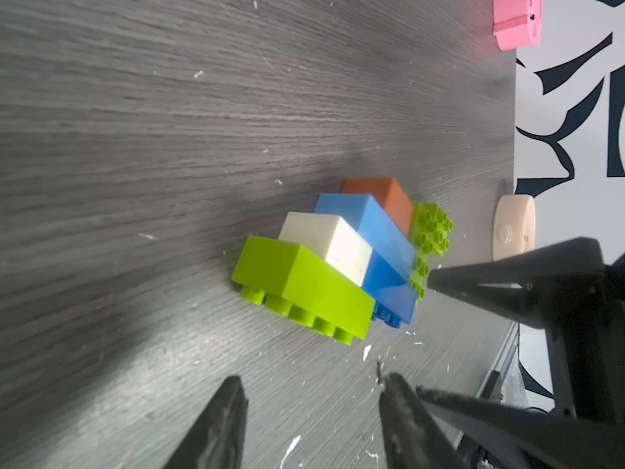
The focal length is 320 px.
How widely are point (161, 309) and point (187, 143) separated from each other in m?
0.054

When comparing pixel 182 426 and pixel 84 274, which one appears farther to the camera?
pixel 182 426

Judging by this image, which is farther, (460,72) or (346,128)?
(460,72)

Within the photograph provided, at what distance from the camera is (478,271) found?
16.7 centimetres

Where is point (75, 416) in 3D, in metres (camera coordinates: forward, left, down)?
(0.093, 0.068, 0.049)

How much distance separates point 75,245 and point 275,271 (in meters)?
0.059

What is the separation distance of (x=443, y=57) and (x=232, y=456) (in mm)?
318

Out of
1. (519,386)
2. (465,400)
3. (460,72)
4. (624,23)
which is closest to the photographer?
(465,400)

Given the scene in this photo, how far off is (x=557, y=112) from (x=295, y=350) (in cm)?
65.9

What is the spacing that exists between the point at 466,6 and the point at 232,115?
337 mm

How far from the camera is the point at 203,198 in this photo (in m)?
0.117

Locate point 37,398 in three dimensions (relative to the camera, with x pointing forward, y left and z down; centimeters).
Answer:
(8.6, 7.3, 4.1)

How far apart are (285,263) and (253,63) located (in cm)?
7.9

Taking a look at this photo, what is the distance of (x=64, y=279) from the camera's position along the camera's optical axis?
0.088m

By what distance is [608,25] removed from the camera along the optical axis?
1.654 feet

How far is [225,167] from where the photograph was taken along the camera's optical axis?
0.123 m

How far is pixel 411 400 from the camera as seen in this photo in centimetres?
8.4

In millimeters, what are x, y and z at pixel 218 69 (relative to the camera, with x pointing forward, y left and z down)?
(116, 35, -58)

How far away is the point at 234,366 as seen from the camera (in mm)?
135

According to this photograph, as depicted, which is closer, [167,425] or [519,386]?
[167,425]

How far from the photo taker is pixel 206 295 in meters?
0.122

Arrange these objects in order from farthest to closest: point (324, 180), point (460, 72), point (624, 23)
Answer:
point (624, 23), point (460, 72), point (324, 180)

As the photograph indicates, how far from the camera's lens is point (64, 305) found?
0.289 ft
